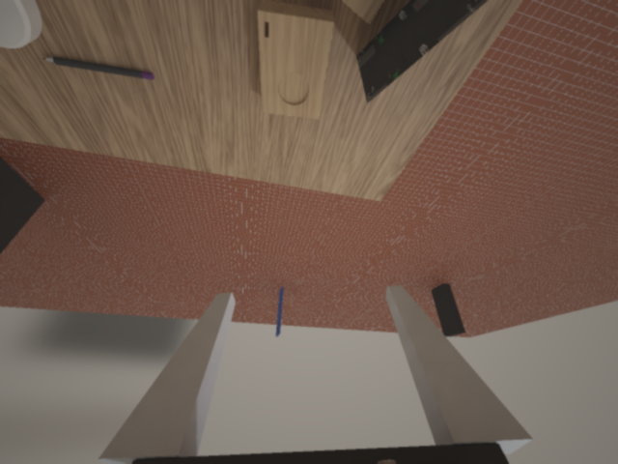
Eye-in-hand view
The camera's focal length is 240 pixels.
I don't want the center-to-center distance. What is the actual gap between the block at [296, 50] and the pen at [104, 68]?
~129 mm
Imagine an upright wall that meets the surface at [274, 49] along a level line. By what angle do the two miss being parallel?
~90 deg
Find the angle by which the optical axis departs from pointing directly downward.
~56 deg
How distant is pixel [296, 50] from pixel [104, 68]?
~222 mm
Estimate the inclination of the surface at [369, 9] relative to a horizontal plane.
~0 deg
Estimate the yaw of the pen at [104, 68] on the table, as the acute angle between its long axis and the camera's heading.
~82 deg
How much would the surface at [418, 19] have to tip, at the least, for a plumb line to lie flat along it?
~0 deg
